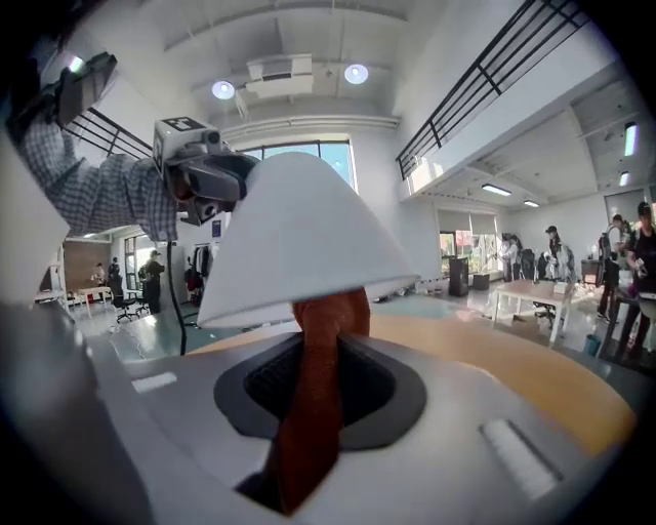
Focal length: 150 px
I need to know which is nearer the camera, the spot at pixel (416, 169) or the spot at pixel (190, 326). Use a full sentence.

Between the spot at pixel (416, 169) and the spot at pixel (190, 326), the one closer to the camera is the spot at pixel (190, 326).

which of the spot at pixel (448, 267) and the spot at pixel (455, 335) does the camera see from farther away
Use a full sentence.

Depth comparison of the spot at pixel (448, 267) and the spot at pixel (455, 335): the farther is the spot at pixel (448, 267).

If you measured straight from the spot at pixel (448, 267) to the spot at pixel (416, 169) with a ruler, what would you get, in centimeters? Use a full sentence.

The direct distance between the spot at pixel (448, 267) and the spot at pixel (416, 169) works out to 261 cm.

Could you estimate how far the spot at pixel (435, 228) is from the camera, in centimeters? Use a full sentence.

The spot at pixel (435, 228) lies at roughly 341 cm from the camera.

